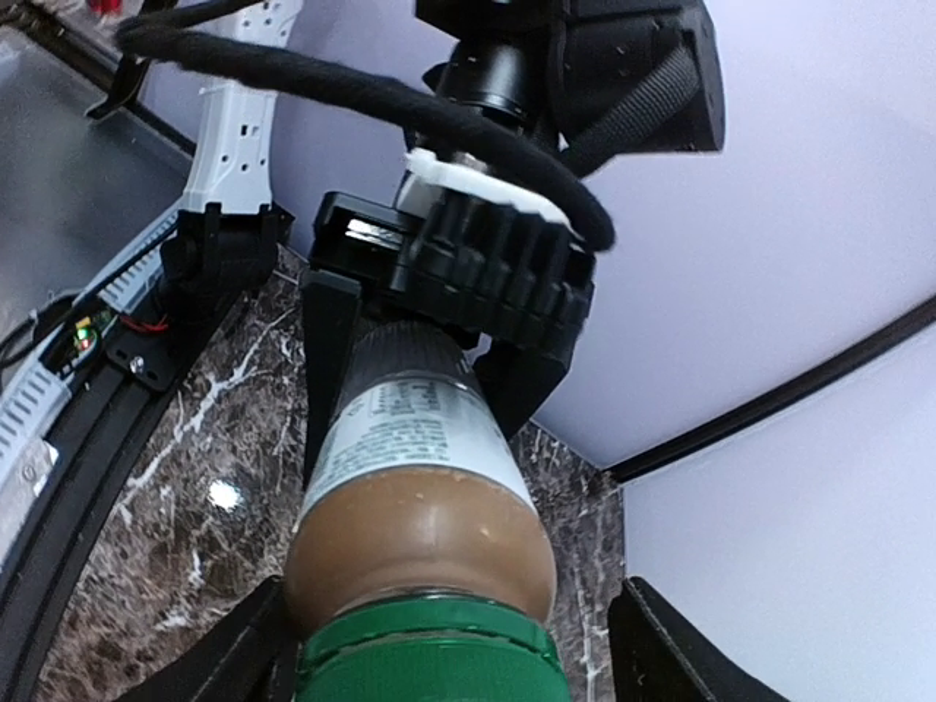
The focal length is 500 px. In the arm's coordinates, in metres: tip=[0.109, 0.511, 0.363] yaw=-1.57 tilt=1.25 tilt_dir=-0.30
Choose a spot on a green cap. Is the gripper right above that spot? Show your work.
Green cap: at (420, 650)
Spot straight below the gripper: (154, 633)
Offset right in the image: about -0.033 m (measured parallel to the ground, though from here the point appears right of the landing spot)
Offset up in the image: about -0.014 m
Image right, in the arm's axes = (cos(yaw), sin(yaw)) = (cos(-1.57), sin(-1.57)) = (0.001, -1.000)
Image up, in the arm's axes = (-sin(yaw), cos(yaw)) = (1.000, 0.001)
Move = offset right * image right + offset up * image up = -0.033 * (0.001, -1.000) + (-0.014) * (1.000, 0.001) = (-0.014, 0.033) m
Goal = tip + move = (0.109, 0.511) + (-0.014, 0.033) = (0.095, 0.544) m
Length of the move = sqrt((-0.014)^2 + 0.033^2) = 0.036 m
Lined up (within 0.02 m)? 0.036 >= 0.02, so no
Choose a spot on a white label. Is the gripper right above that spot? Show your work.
White label: at (417, 420)
Spot straight below the gripper: (154, 633)
Offset right in the image: about -0.024 m (measured parallel to the ground, though from here the point appears right of the landing spot)
Offset up in the image: about 0.028 m
Image right, in the arm's axes = (cos(yaw), sin(yaw)) = (cos(-1.57), sin(-1.57)) = (0.001, -1.000)
Image up, in the arm's axes = (-sin(yaw), cos(yaw)) = (1.000, 0.001)
Move = offset right * image right + offset up * image up = -0.024 * (0.001, -1.000) + 0.028 * (1.000, 0.001) = (0.028, 0.024) m
Goal = tip + move = (0.109, 0.511) + (0.028, 0.024) = (0.137, 0.535) m
Length of the move = sqrt(0.028^2 + 0.024^2) = 0.037 m
Lined up (within 0.02 m)? 0.037 >= 0.02, so no
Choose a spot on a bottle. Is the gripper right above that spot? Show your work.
Bottle: at (420, 574)
Spot straight below the gripper: (154, 633)
Offset right in the image: about -0.027 m (measured parallel to the ground, though from here the point appears right of the landing spot)
Offset up in the image: about -0.002 m
Image right, in the arm's axes = (cos(yaw), sin(yaw)) = (cos(-1.57), sin(-1.57)) = (0.001, -1.000)
Image up, in the arm's axes = (-sin(yaw), cos(yaw)) = (1.000, 0.001)
Move = offset right * image right + offset up * image up = -0.027 * (0.001, -1.000) + (-0.002) * (1.000, 0.001) = (-0.002, 0.027) m
Goal = tip + move = (0.109, 0.511) + (-0.002, 0.027) = (0.107, 0.538) m
Length of the move = sqrt((-0.002)^2 + 0.027^2) = 0.027 m
Lined up (within 0.02 m)? 0.027 >= 0.02, so no
